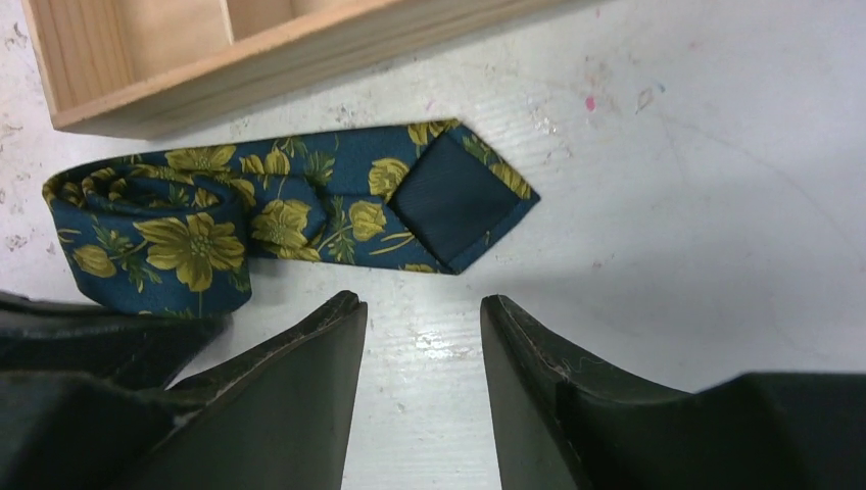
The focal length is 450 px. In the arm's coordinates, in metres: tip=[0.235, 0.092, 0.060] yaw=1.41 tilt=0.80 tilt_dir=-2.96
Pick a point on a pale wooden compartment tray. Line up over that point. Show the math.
Pale wooden compartment tray: pixel (125, 53)
Where the gripper would land: (461, 269)
Error right in the image ~ -0.193 m
Error up in the image ~ 0.110 m
Image right, in the arm's axes = (cos(yaw), sin(yaw)) = (cos(1.41), sin(1.41)) = (0.160, 0.987)
Image up, in the arm's axes = (-sin(yaw), cos(yaw)) = (-0.987, 0.160)
Move = error right * image right + error up * image up = -0.193 * (0.160, 0.987) + 0.110 * (-0.987, 0.160) = (-0.139, -0.173) m
Goal = tip + move = (0.235, 0.092) + (-0.139, -0.173) = (0.096, -0.081) m
Length of the move = sqrt((-0.139)**2 + (-0.173)**2) = 0.222 m
Lined up to begin with (within 0.02 m)? 0.222 >= 0.02, so no
